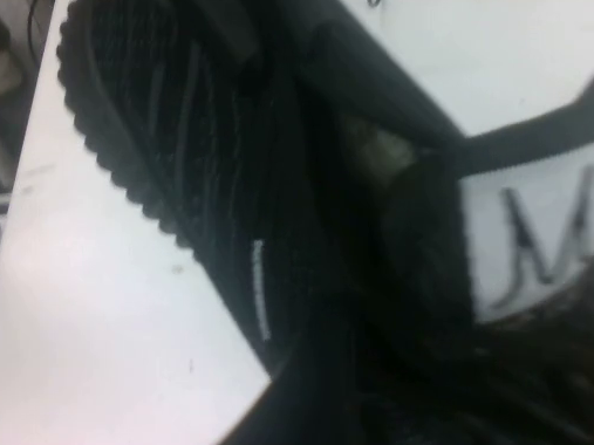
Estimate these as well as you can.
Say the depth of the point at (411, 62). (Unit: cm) About 64.4 cm.
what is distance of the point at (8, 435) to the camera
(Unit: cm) Approximately 45.1 cm.
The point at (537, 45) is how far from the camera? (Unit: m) Roughly 0.648 m.
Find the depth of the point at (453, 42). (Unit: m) Depth: 0.656 m.
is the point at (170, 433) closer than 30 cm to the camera No.
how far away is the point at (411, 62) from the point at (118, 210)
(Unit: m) That's roughly 0.295 m.
